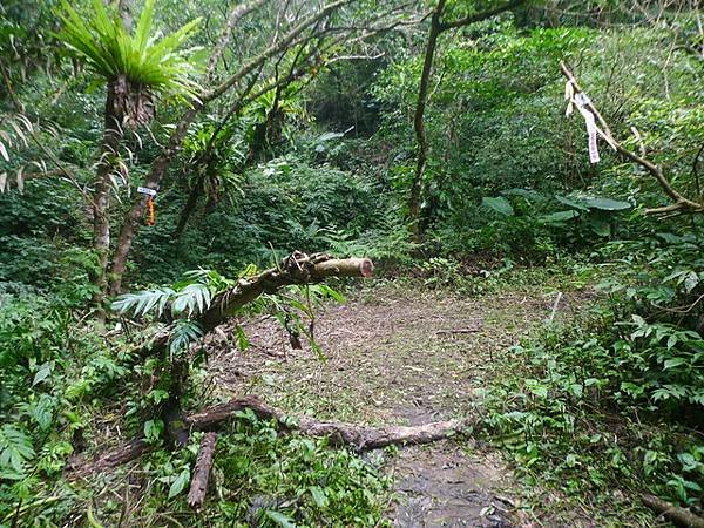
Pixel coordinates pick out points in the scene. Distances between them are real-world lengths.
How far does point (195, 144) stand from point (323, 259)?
3.68m

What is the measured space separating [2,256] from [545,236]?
585cm

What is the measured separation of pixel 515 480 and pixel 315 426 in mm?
1057

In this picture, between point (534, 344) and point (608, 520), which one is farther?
point (534, 344)

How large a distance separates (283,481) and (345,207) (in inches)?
209

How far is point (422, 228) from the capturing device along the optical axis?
6.23 m

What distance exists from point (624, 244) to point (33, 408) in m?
3.98

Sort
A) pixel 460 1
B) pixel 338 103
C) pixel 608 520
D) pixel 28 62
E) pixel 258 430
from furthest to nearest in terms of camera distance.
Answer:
pixel 338 103 > pixel 460 1 > pixel 28 62 > pixel 258 430 > pixel 608 520

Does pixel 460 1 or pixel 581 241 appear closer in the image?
pixel 460 1

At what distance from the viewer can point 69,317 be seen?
2.55 m

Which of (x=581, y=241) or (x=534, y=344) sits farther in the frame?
(x=581, y=241)

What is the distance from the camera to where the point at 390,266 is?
5.55 m

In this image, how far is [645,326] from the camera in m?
2.46

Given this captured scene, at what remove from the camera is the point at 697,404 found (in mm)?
2207

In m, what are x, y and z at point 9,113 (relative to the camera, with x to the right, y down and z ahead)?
(-2.31, -1.02, 2.79)

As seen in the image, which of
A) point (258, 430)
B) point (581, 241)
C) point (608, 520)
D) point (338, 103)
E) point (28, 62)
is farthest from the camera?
point (338, 103)

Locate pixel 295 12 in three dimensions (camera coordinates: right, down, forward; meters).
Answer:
(-0.76, -3.35, 5.51)

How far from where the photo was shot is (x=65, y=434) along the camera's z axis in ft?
6.60

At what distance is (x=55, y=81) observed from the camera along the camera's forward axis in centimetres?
324

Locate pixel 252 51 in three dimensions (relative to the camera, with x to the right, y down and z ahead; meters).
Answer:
(-1.47, -3.16, 6.15)

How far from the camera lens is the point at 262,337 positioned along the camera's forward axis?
388 cm

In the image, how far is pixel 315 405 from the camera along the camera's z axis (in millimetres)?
2633

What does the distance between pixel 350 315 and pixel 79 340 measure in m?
2.64
